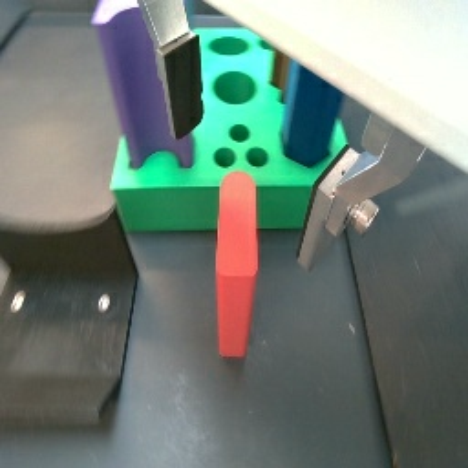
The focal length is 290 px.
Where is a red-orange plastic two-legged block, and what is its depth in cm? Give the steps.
Position in the image: (238, 242)
Opposite edges: (216, 265), (256, 265)
Size in pixels = 256 - 216 = 40 px
Physical size ≈ 2.3 cm
Distance from the camera = focal length × physical size / size in pixels = 290 × 2.3 / 40 = 16.7 cm
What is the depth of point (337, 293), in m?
0.268
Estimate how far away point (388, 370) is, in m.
0.221
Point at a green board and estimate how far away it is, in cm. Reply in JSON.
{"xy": [240, 128], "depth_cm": 30.4}
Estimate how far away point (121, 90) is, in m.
0.219
